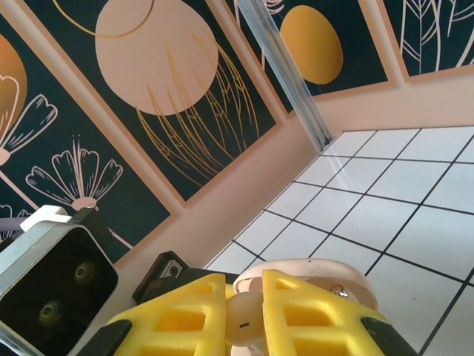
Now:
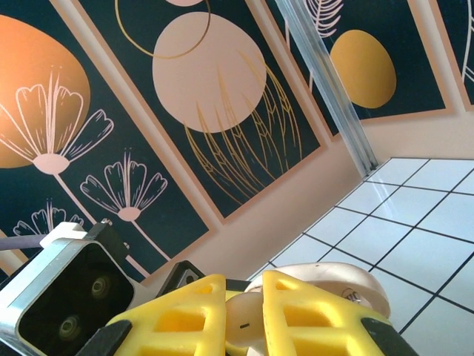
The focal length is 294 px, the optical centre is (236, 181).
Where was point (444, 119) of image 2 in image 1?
[387, 92]
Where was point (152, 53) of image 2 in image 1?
[93, 32]
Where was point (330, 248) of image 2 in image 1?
[290, 221]
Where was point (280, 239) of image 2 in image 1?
[242, 217]
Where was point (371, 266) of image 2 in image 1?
[327, 234]
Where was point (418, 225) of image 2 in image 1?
[368, 191]
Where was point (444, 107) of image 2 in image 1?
[386, 79]
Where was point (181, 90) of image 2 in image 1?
[130, 72]
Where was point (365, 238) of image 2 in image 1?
[321, 208]
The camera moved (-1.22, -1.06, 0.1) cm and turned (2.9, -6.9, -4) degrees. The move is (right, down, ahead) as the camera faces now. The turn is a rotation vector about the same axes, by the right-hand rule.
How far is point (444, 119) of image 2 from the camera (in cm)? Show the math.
Same point in image 1: (387, 92)
Lens distortion: small
Without the rotation = (387, 92) rotated by (-2.9, 6.9, 4) degrees = (438, 115)
Disparity in x = 438 - 444 = -6 px, too small to triangulate
Depth by eye: about 55.0 cm
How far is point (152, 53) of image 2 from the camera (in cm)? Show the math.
Same point in image 1: (93, 32)
Lens distortion: small
Without the rotation = (93, 32) rotated by (-2.9, 6.9, 4) degrees = (147, 49)
Disparity in x = 147 - 152 = -5 px, too small to triangulate
Depth by eye: about 58.7 cm
